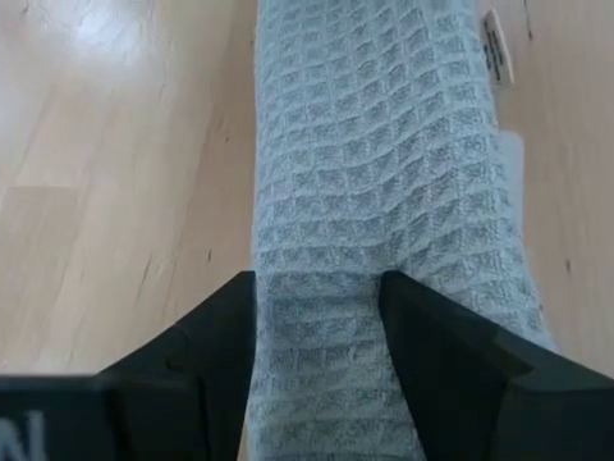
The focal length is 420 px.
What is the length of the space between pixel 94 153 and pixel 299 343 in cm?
11.5

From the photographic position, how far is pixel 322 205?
11.5 centimetres

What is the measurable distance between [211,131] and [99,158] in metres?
0.05

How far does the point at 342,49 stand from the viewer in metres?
0.14

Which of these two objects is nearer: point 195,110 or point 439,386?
point 439,386

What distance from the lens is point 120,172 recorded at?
15.2 cm

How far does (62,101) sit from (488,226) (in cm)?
17.5

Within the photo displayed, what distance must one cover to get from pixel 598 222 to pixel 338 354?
0.07 meters

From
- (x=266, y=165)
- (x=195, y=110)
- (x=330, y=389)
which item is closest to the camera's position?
(x=330, y=389)

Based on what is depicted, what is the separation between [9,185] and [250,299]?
134mm

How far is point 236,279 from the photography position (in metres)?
0.10

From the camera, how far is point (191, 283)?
0.13 metres

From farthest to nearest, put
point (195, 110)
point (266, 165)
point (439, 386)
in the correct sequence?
point (195, 110), point (266, 165), point (439, 386)

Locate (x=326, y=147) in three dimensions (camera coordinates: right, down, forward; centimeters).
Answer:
(0.5, -2.4, 12.3)

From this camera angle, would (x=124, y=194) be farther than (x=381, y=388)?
Yes

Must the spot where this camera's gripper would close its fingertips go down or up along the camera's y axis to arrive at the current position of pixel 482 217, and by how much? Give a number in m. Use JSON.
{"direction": "up", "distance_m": 0.022}

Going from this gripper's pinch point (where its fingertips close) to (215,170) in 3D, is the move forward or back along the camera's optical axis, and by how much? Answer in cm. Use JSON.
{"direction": "forward", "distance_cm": 3.3}

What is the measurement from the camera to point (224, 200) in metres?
0.14

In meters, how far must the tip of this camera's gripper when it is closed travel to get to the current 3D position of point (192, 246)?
0.05

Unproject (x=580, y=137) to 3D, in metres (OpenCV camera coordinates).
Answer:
(0.075, -0.026, 0.121)

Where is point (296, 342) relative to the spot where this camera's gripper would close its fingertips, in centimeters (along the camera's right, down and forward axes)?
(-0.4, 0.9, -0.5)

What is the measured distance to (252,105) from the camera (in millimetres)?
149

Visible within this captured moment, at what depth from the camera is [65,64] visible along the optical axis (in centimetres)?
18.2

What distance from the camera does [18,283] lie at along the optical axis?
144 millimetres

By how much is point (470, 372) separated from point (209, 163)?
108 mm

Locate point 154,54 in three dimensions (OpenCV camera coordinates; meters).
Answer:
(-0.065, -0.074, 0.171)

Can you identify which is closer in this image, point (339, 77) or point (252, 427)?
point (252, 427)
